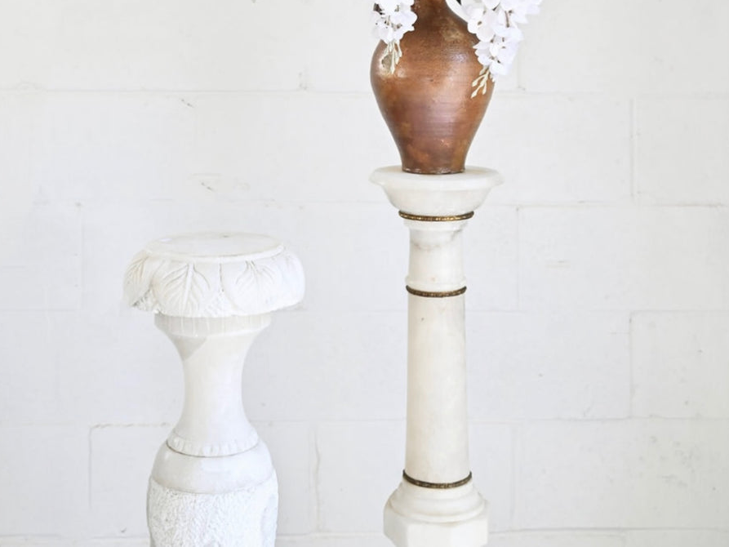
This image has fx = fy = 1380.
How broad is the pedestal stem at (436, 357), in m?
About 0.09 m.
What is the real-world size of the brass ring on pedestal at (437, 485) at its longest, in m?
I'd guess 0.10 m.
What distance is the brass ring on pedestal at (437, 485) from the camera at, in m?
Maybe 2.28 m.
